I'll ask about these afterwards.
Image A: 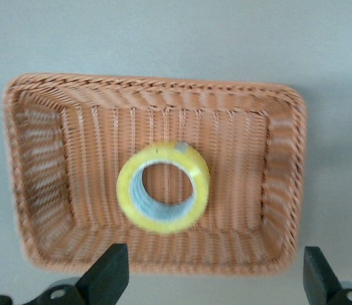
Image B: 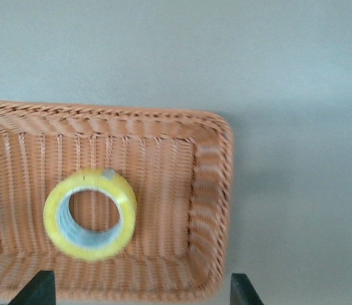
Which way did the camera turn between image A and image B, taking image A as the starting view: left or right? right
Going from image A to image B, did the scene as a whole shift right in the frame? no
